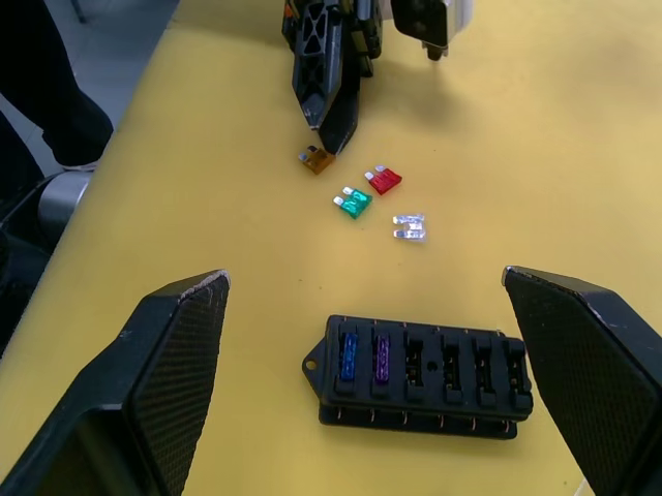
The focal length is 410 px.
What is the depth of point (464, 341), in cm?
18.7
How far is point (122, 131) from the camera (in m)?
0.271
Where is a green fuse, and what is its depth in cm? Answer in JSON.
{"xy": [357, 200], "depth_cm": 24.2}
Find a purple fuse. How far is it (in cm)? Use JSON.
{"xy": [383, 340], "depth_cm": 18.2}
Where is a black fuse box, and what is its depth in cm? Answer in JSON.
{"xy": [380, 374], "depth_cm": 17.4}
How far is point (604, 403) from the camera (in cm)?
6.7
